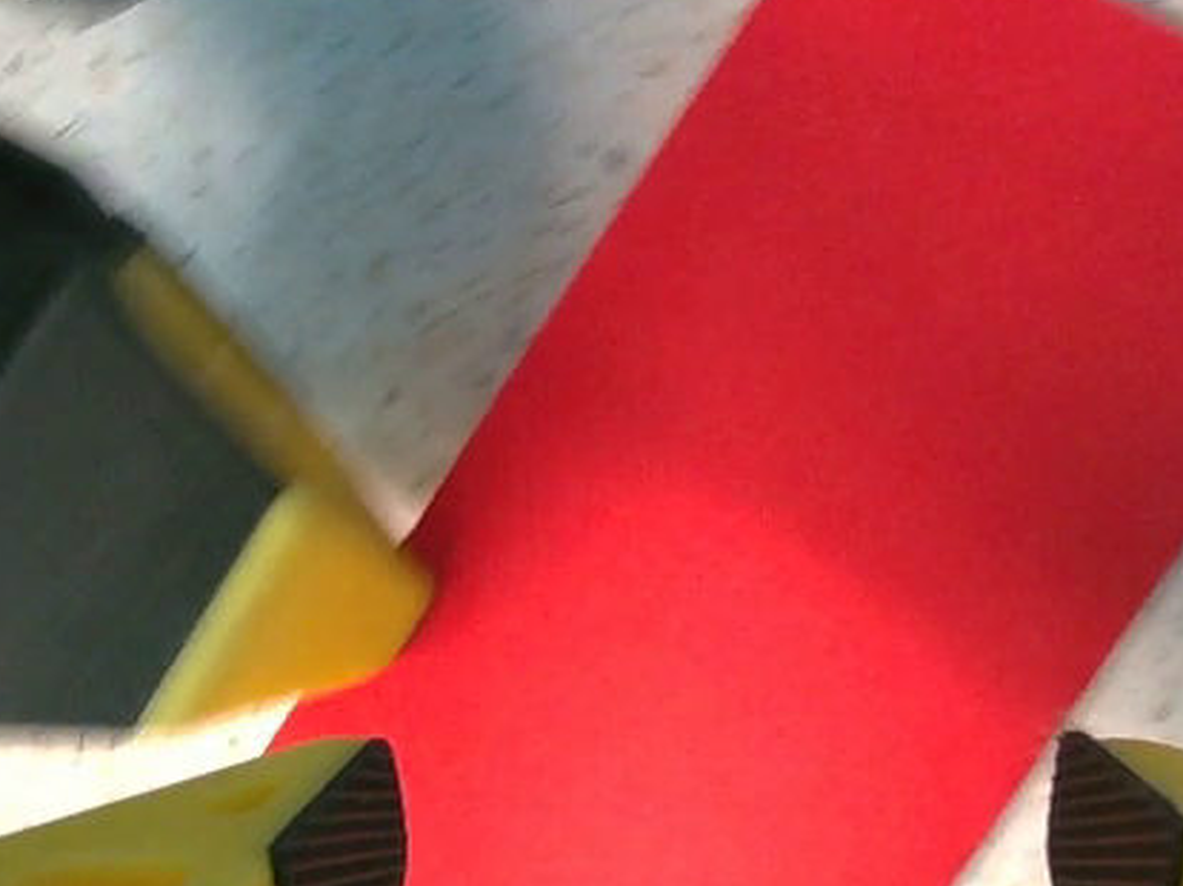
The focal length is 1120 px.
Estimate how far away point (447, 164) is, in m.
0.21
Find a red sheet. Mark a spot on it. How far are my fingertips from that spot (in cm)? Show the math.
Where the fingertips would meet: pixel (729, 795), depth ≈ 9.3 cm
Red sheet: pixel (958, 295), depth ≈ 17.2 cm
Forward = object depth - fingertip depth = 17.2 - 9.3 = 7.9 cm
Right of the fingertips ≈ 3.6 cm
Down from the fingertips ≈ -4.8 cm
Straight-line distance = √(forward² + right² + down²) = √(7.9² + 3.6² + (-4.8)²) = 9.9 cm
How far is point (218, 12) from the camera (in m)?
0.23
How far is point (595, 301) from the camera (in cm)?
18.9
